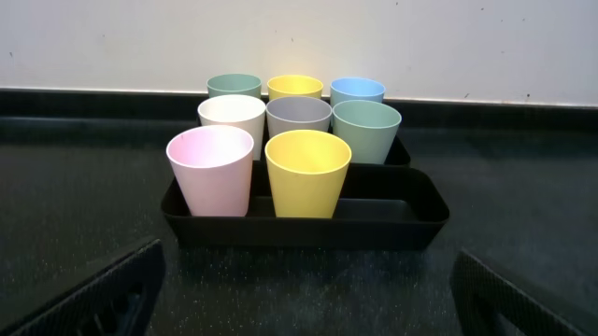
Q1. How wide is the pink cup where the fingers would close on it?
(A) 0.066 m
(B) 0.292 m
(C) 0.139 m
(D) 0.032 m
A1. (A)

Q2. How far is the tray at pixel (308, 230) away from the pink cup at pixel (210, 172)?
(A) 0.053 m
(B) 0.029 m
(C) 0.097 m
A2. (C)

